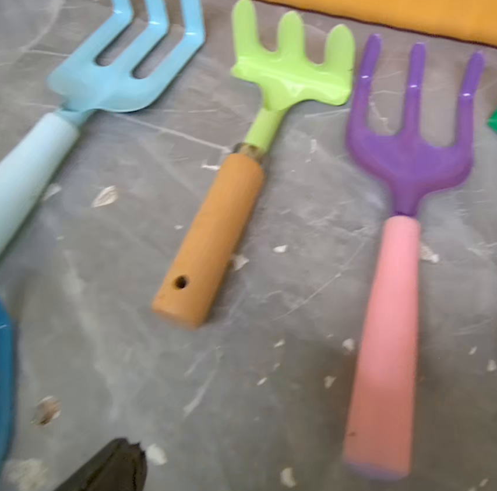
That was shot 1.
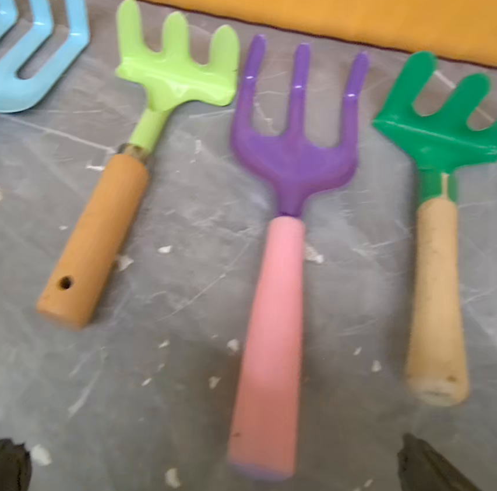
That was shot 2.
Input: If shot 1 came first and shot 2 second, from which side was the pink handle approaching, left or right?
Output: Right
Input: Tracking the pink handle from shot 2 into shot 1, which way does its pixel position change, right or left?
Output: Right
